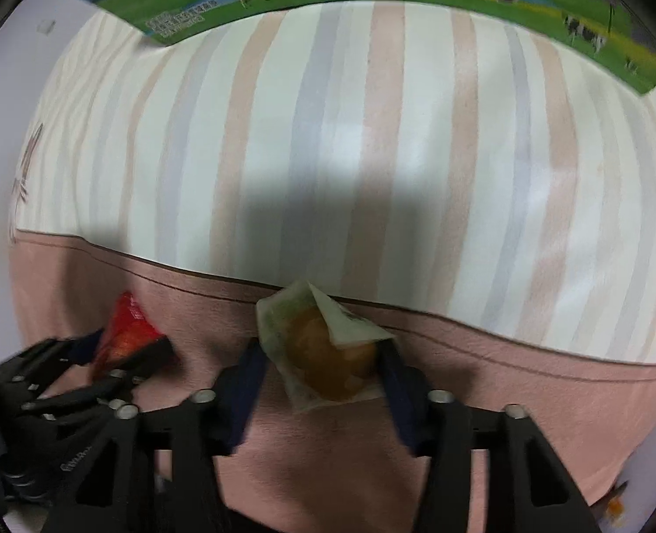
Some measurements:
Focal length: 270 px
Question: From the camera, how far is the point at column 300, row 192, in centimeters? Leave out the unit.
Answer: 10.5

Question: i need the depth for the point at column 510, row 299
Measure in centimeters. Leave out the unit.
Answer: 9.1

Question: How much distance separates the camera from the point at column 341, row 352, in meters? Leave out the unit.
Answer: 0.095

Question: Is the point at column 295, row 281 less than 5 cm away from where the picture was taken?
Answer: no

